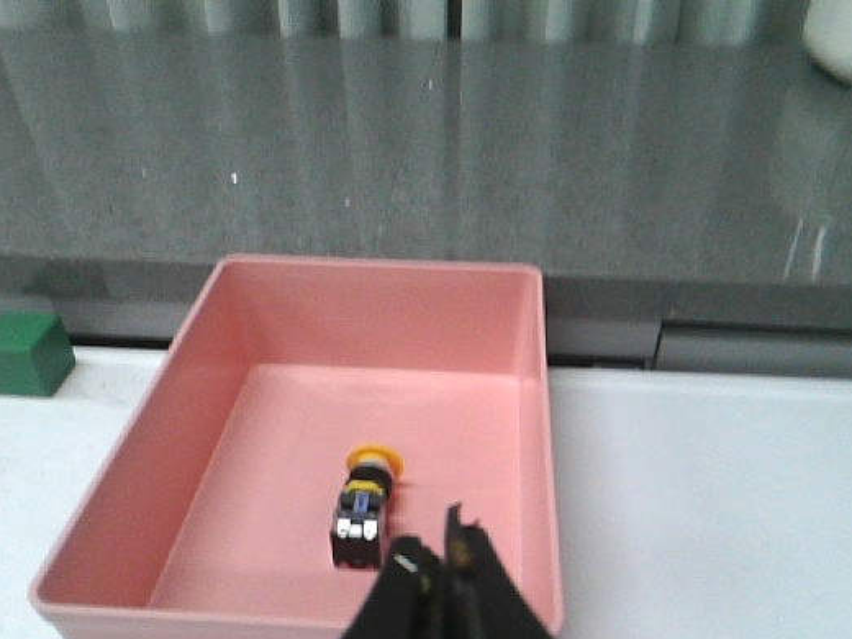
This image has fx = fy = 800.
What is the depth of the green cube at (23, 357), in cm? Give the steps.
Actual size ≈ 6.2 cm
Opposite edges: (22, 393), (25, 313)
Size in the image = √((25 − 22)² + (393 − 313)²) = 80 px
Distance from the camera = focal length × actual size / size in the image = 800 × 6.2 / 80 = 62.0 cm
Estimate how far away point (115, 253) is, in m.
0.621
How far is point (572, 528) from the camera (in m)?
0.529
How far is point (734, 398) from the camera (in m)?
0.629
